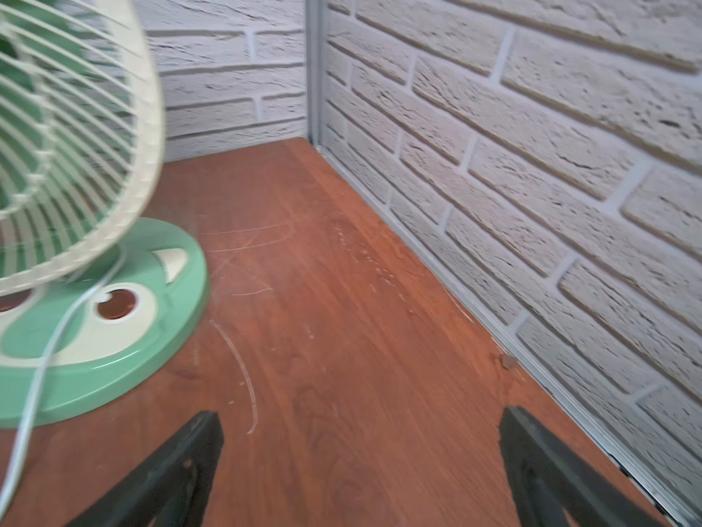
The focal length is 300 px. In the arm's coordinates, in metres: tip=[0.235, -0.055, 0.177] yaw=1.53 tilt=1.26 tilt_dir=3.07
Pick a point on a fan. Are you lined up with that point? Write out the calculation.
Fan: pixel (46, 137)
Spot straight below the gripper: (345, 515)
Error right in the picture: about -0.222 m
Error up in the picture: about 0.168 m
Picture right, in the arm's axes = (cos(yaw), sin(yaw)) = (cos(1.53), sin(1.53)) = (0.041, 0.999)
Picture up, in the arm's axes = (-sin(yaw), cos(yaw)) = (-0.999, 0.041)
Move = error right * picture right + error up * picture up = -0.222 * (0.041, 0.999) + 0.168 * (-0.999, 0.041) = (-0.177, -0.215) m
Goal = tip + move = (0.235, -0.055) + (-0.177, -0.215) = (0.058, -0.270) m
Length of the move = sqrt((-0.177)^2 + (-0.215)^2) = 0.278 m
Lined up (within 0.02 m)? 0.278 >= 0.02, so no
